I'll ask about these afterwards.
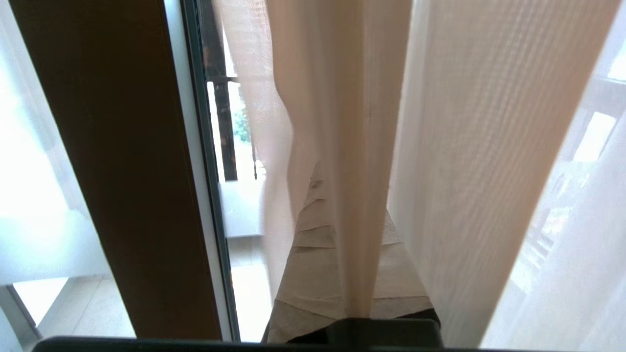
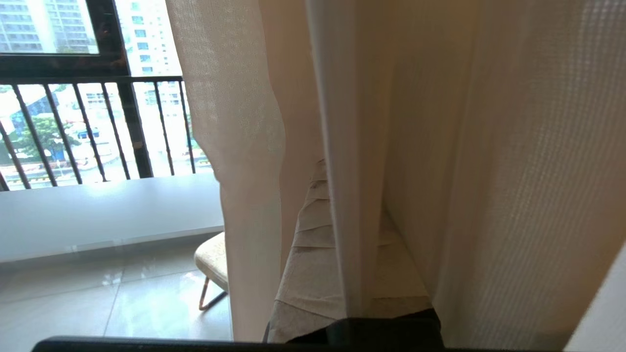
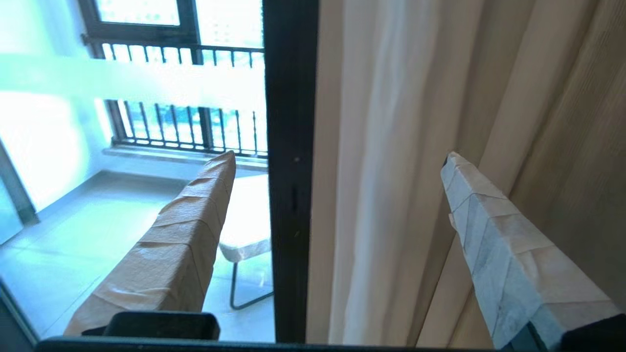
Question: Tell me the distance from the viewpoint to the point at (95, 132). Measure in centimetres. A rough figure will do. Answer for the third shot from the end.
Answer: 24

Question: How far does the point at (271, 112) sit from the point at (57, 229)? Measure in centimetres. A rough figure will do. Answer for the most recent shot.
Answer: 218

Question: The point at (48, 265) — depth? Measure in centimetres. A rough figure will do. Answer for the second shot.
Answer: 185

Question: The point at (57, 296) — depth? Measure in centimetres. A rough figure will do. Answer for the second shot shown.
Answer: 168

